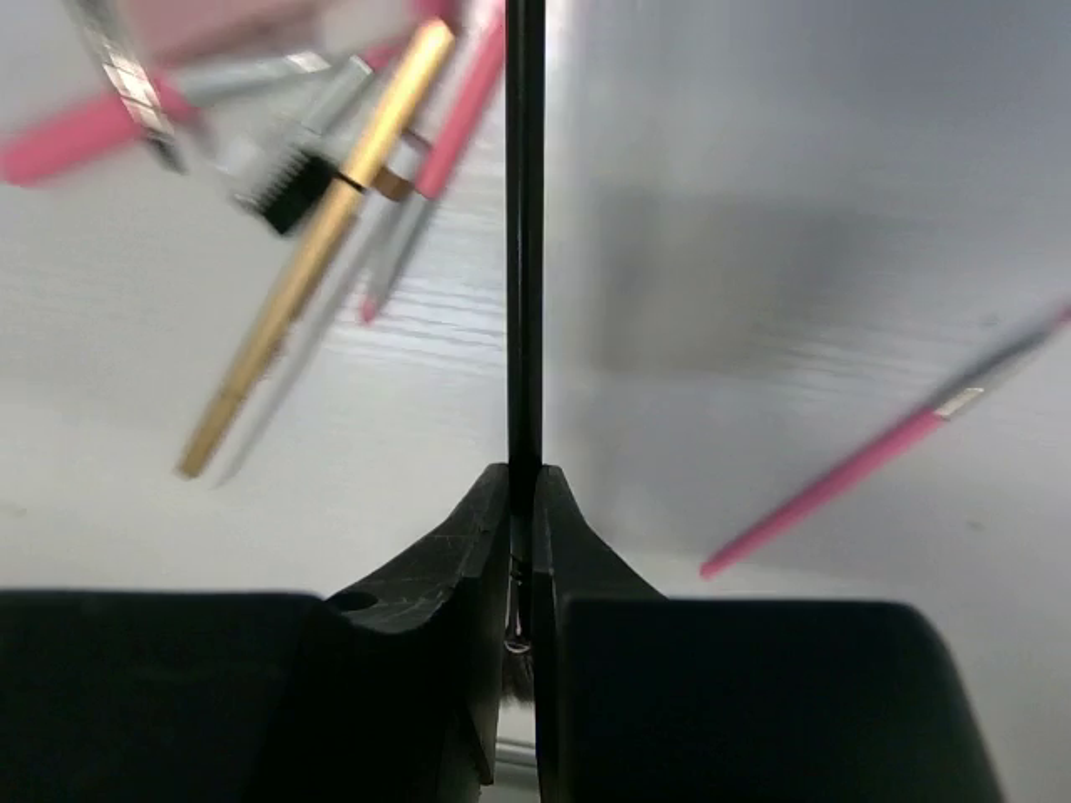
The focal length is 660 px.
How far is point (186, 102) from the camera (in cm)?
14.7
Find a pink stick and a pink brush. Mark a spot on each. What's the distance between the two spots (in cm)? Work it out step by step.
Pink stick: pixel (924, 422), depth ≈ 17.0 cm
Pink brush: pixel (1006, 363), depth ≈ 15.9 cm
Offset in the image plane ≈ 2.1 cm
Depth offset = 17.0 - 15.9 = 1.1 cm
Straight-line distance = sqrt(offset in the image plane^2 + depth offset^2) = sqrt(2.1^2 + 1.1^2) = 2.4 cm
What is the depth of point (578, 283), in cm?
16.3
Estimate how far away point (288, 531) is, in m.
0.217
